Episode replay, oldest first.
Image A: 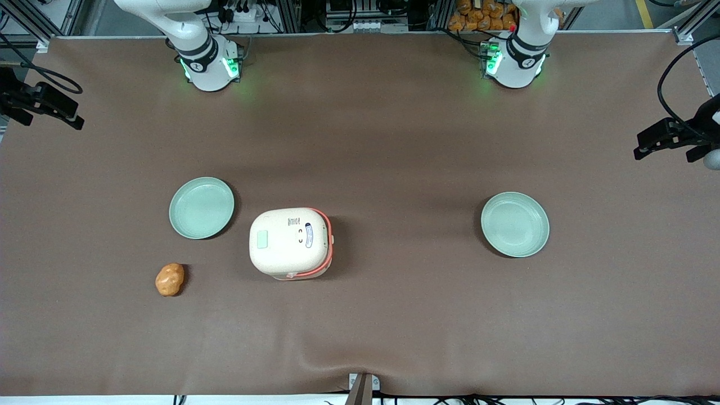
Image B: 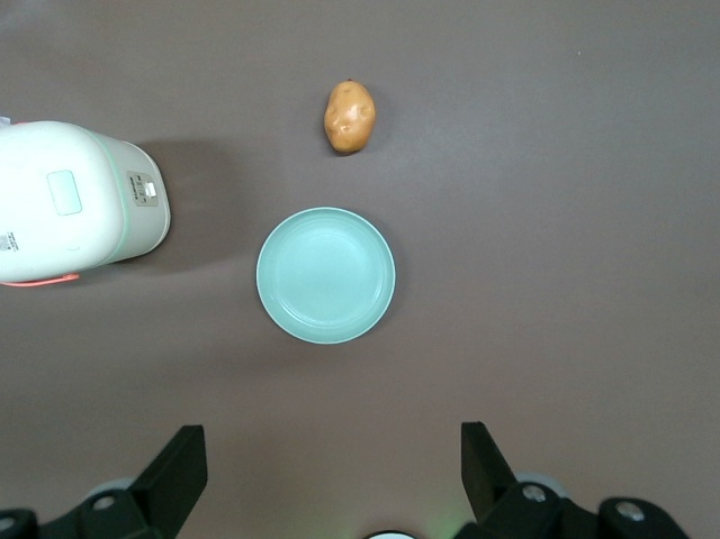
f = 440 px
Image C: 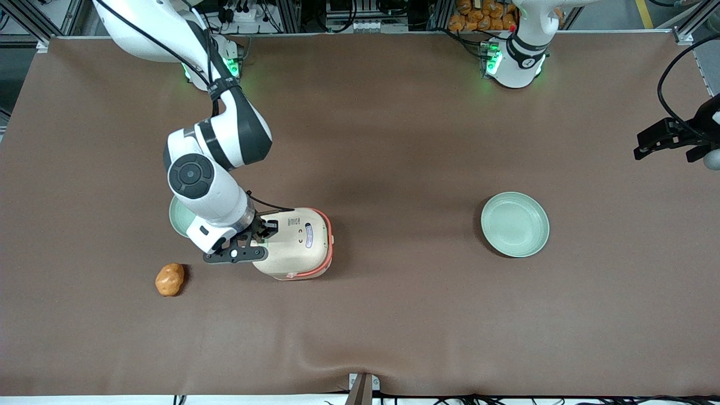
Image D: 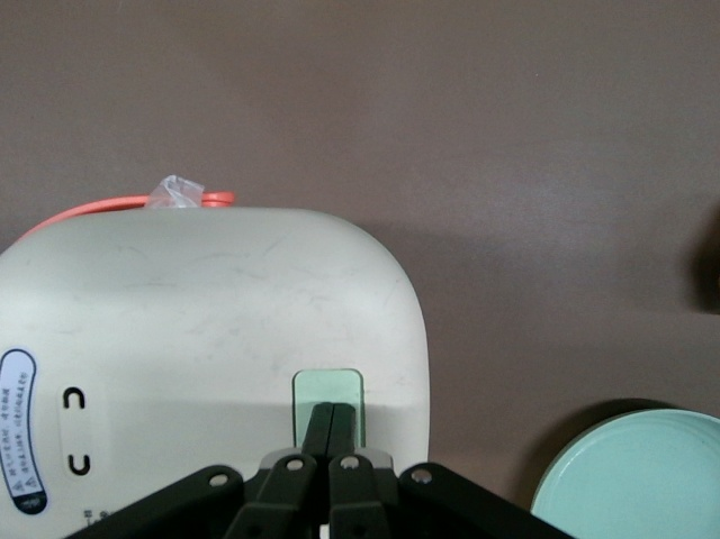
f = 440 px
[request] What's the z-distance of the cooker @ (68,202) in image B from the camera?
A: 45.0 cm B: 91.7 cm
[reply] A
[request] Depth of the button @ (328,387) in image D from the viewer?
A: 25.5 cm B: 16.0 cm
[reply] B
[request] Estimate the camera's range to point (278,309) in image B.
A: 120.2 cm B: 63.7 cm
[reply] B
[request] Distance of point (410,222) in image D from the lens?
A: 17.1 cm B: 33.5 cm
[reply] B
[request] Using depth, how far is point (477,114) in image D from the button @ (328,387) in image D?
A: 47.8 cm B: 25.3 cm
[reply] B
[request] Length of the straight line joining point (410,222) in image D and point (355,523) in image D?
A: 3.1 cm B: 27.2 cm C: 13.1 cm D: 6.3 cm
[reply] B
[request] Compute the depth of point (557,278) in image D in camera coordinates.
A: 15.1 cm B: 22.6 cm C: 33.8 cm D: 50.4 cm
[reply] C
